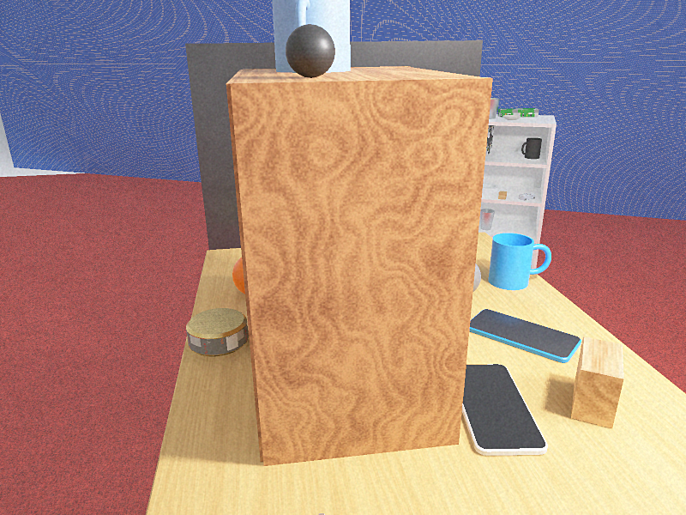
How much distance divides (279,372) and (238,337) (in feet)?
0.816

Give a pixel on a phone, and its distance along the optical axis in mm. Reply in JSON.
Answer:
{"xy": [525, 335], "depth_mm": 747}

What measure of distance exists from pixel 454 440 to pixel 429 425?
3.8 centimetres

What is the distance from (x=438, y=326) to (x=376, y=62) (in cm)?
80.4

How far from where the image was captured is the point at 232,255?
3.502 feet

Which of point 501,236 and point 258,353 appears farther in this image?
point 501,236

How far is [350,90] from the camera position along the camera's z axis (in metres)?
0.405

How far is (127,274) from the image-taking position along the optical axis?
271.2 cm

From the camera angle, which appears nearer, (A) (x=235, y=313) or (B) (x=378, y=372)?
(B) (x=378, y=372)

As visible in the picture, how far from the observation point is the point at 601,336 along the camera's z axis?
759mm

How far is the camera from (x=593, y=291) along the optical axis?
97.10 inches

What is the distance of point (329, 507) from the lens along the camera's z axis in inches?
18.99

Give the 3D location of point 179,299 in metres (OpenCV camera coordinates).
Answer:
(-0.763, 0.198, 2.430)

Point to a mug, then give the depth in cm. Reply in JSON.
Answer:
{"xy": [514, 261], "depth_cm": 88.2}

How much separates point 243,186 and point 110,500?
1.277m

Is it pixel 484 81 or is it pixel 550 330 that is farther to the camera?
pixel 550 330

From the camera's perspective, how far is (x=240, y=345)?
2.399 ft

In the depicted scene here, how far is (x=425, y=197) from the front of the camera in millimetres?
447

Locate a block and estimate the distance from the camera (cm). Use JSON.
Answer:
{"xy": [598, 382], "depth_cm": 56.4}

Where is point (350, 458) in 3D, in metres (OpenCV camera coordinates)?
(0.008, 0.208, 0.539)
